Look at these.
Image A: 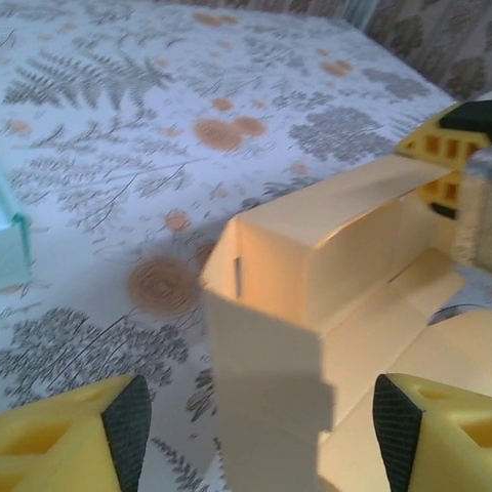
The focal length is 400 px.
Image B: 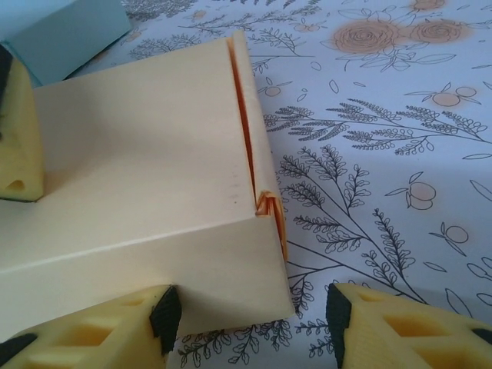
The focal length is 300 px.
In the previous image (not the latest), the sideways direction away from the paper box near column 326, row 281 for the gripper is left.
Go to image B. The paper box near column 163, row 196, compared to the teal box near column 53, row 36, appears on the right side in the image.
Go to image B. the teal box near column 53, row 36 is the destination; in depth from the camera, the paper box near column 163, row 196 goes farther
